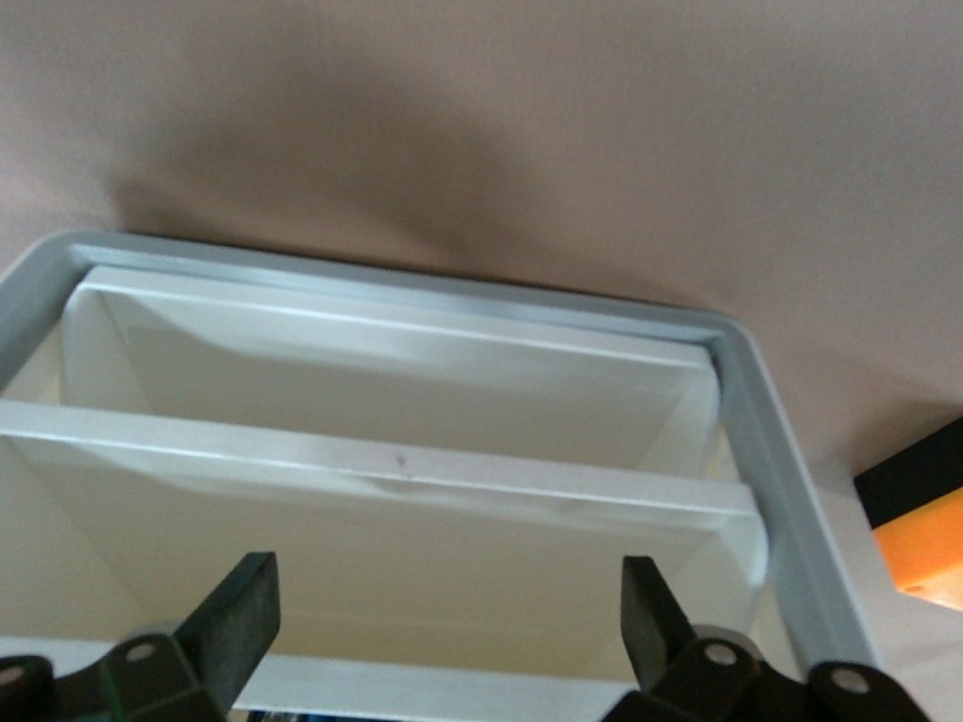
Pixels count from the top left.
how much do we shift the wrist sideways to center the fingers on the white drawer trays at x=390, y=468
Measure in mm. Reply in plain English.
The lateral move that lines the hand up with the white drawer trays at x=390, y=468 is 20 millimeters to the left.

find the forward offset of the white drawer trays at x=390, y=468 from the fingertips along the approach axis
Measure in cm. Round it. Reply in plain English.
The along-axis distance from the fingertips to the white drawer trays at x=390, y=468 works out to 2 centimeters.

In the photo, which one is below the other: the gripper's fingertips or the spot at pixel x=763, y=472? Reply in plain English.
The gripper's fingertips appear below the spot at pixel x=763, y=472 in the photo.

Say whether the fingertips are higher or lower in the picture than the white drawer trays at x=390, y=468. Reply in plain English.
In the picture, the fingertips appear lower than the white drawer trays at x=390, y=468.

